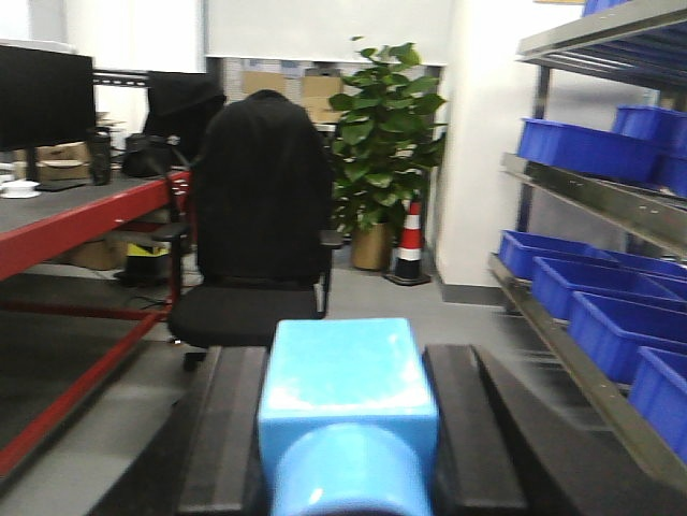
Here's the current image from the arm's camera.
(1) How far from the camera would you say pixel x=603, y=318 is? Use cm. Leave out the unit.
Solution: 159.5
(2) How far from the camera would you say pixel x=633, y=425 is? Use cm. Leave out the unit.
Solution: 135.8
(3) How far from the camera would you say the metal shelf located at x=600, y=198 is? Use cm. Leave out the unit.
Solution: 156.4
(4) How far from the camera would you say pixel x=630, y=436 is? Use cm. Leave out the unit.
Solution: 135.5
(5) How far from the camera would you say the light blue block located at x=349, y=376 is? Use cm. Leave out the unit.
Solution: 9.3
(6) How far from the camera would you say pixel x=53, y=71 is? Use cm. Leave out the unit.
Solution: 187.4
